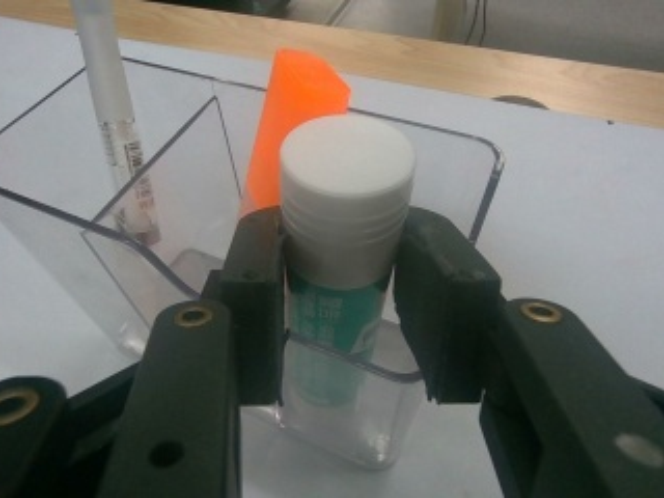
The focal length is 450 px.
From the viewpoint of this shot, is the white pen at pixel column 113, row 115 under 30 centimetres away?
Yes
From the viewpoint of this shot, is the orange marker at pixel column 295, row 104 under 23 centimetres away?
Yes
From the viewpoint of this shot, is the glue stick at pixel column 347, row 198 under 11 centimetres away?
Yes
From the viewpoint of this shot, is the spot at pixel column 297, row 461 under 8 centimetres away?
No
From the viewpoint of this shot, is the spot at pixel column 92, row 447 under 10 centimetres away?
Yes
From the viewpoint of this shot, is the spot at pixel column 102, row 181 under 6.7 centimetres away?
No
